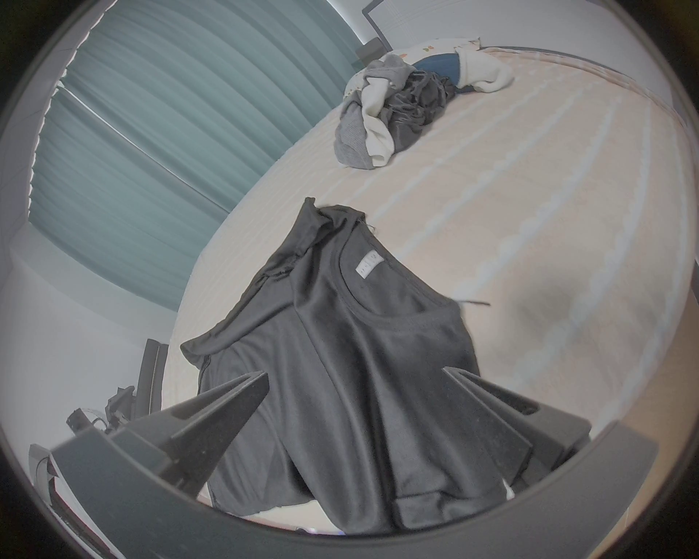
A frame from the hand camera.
pixel (479, 142) vs pixel (408, 380) nearer ... pixel (408, 380)
Euclidean distance pixel (356, 414) to pixel (432, 305) (millimetres) ... 106
closest to lens, pixel (219, 303) or pixel (506, 364) ... pixel (506, 364)
camera range to pixel (316, 398) (millimetres) ... 169
pixel (356, 414) camera depth (millimetres) ... 127
